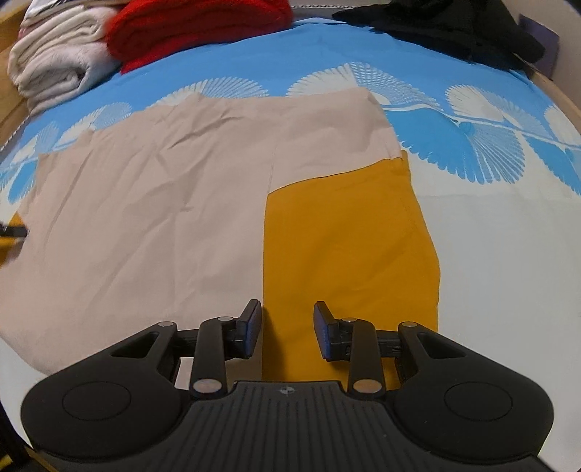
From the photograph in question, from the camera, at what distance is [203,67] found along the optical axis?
542 mm

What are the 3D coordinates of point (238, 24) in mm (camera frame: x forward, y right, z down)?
(583, -149, -637)

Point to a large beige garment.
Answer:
[152, 203]

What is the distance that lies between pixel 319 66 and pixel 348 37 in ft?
0.851

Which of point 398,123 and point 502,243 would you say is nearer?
point 502,243

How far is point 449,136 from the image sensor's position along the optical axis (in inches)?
13.07

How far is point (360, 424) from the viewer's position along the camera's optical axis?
45mm

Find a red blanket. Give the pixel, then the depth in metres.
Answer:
[196, 28], 0.578 metres

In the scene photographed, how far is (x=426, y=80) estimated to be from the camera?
43.3 cm

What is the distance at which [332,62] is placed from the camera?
1.577 ft

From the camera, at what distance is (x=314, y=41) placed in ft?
1.867

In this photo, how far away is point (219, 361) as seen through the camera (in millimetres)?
68

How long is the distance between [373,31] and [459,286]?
0.838 metres

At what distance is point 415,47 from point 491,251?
659 mm

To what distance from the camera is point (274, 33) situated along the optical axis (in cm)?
61.8

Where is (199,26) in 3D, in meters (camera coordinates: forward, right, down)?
(0.573, -0.265, -0.643)

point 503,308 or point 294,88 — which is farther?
point 294,88

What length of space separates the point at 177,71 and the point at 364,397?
76.7 centimetres

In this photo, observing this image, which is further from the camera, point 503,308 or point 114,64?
point 114,64
